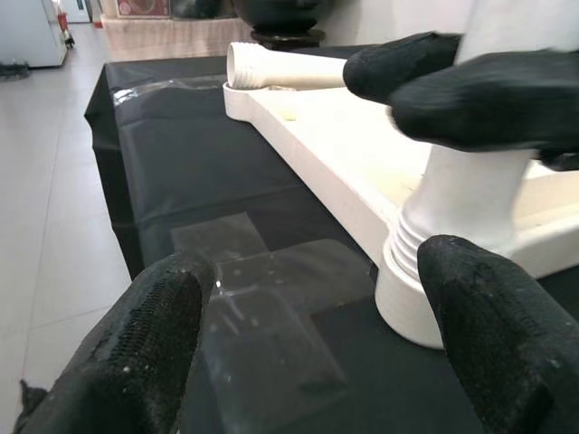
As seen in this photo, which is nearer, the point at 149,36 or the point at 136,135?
the point at 136,135

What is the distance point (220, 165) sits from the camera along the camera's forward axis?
0.368 metres

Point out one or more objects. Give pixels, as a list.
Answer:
- socket (412, 248)

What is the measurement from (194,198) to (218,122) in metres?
0.176

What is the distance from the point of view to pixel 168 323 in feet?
0.236

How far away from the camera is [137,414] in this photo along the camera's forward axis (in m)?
0.060

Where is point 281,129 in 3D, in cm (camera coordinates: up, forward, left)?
(8.6, 35.8, 1.0)

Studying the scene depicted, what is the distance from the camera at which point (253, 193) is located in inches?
13.01

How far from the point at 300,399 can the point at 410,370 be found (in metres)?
0.060

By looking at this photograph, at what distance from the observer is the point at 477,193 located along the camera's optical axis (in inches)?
5.61

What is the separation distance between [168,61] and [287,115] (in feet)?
1.325

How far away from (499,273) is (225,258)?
0.209 metres

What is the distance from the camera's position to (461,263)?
0.081 m

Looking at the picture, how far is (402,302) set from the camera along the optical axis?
19.1 cm

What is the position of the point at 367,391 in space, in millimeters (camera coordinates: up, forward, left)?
(-86, 182, -38)

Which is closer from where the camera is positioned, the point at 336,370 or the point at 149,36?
the point at 336,370

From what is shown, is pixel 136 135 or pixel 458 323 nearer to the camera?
pixel 458 323

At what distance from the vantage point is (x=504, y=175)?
134 millimetres
